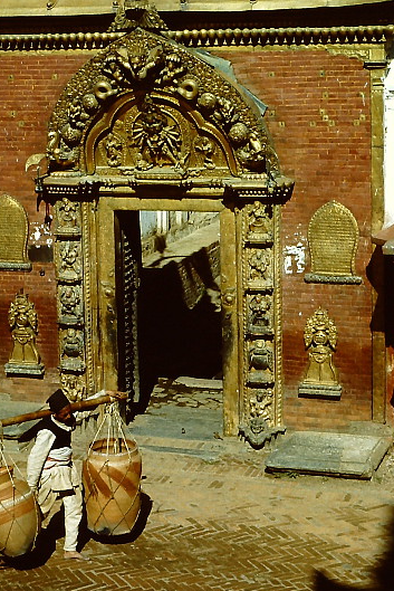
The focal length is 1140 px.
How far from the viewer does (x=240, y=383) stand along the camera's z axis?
15.4m

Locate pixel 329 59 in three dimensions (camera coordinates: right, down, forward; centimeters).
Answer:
(169, -300, 1442)

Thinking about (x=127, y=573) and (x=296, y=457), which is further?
(x=296, y=457)

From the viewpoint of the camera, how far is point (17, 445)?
15.6 m

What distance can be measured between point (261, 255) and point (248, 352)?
135cm

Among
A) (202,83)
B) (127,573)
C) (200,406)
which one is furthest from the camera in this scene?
(200,406)

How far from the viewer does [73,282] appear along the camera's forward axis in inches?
621

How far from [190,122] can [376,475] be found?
16.7 ft

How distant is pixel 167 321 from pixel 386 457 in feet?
23.8

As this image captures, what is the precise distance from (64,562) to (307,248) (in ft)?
17.3

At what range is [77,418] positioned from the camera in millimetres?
14762

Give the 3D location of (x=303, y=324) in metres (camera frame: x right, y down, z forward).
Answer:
(1.42, 0.39, 15.22)

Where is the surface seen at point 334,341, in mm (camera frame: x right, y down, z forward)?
(1819, 605, 15114)

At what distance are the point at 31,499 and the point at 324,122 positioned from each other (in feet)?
20.2

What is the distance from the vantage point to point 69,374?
16.1 meters

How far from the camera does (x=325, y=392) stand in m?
15.2

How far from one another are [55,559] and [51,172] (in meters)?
5.56

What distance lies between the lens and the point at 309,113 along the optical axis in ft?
48.1

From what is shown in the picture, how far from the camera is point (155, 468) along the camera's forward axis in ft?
48.8

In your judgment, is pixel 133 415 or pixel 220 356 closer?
pixel 133 415

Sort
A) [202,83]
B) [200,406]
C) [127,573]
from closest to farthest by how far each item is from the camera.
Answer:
[127,573] → [202,83] → [200,406]

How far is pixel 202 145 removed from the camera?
1488 centimetres
